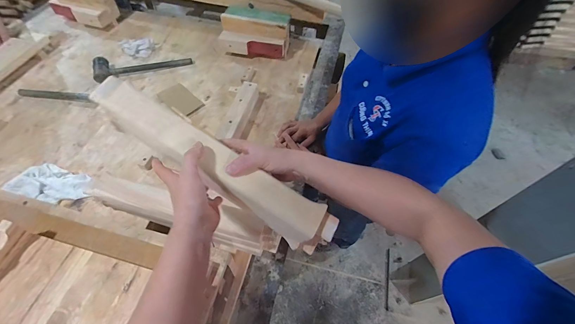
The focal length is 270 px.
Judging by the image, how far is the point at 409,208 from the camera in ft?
1.168

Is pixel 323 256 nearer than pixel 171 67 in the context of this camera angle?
No

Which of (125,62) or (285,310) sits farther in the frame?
(285,310)

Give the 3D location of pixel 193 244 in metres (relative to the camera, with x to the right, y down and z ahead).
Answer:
(-0.108, 0.094, 0.310)

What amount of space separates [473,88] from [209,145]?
409 mm

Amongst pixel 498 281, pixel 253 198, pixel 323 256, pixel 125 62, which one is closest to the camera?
pixel 498 281

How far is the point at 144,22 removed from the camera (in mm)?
1167

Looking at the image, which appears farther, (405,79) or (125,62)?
(125,62)

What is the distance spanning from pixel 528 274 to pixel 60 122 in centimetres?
113.3

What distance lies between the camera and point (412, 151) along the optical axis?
0.473m

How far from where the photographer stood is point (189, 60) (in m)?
1.015

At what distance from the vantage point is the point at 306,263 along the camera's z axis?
1.387m

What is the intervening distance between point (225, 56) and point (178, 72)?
0.187 meters

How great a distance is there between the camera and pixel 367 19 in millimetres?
579

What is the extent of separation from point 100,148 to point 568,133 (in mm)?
2930

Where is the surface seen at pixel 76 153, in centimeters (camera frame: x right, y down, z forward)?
(-62.5, -2.5, 80.4)

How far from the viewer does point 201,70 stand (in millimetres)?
986

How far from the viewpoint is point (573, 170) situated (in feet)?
2.055

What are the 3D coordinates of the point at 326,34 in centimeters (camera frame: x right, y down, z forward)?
(17.0, -56.2, 120.0)

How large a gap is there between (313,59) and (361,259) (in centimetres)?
100.5

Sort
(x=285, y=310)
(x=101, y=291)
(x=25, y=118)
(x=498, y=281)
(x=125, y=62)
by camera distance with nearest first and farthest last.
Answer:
(x=498, y=281)
(x=101, y=291)
(x=25, y=118)
(x=125, y=62)
(x=285, y=310)

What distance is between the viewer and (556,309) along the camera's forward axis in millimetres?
208

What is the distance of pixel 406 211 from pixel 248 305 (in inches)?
16.97
